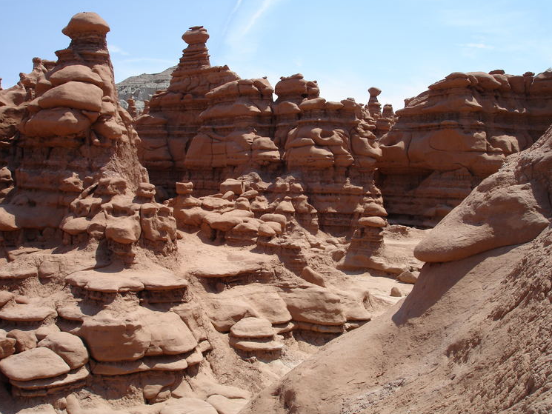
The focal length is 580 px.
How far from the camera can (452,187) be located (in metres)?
20.5

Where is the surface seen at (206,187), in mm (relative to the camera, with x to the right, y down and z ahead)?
(-2332, -670, 19362)

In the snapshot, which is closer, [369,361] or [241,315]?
[369,361]

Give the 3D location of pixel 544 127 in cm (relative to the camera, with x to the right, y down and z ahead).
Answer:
(990, -295, 2122)

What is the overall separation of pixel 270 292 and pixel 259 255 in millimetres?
913

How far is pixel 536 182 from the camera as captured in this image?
4486mm

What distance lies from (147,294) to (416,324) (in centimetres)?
454

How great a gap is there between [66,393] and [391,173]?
58.8ft

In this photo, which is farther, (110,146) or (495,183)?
(110,146)

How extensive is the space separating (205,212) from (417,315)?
834 cm

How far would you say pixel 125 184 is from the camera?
10.1 meters

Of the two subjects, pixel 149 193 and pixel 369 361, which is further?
pixel 149 193

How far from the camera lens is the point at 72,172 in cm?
1047

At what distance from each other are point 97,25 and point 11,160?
10.4 ft

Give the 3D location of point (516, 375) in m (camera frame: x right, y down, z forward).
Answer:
(1.25, 0.87, 2.98)

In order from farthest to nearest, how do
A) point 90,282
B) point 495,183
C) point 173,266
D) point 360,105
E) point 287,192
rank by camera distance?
point 360,105
point 287,192
point 173,266
point 90,282
point 495,183

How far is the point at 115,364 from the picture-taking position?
729cm

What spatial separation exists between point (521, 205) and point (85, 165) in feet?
26.9

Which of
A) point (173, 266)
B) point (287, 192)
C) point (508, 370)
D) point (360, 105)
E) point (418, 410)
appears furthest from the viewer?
point (360, 105)

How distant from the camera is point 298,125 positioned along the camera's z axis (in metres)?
18.1

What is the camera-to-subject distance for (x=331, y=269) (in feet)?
41.5

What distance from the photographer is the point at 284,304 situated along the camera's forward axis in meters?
10.0

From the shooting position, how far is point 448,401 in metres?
3.49
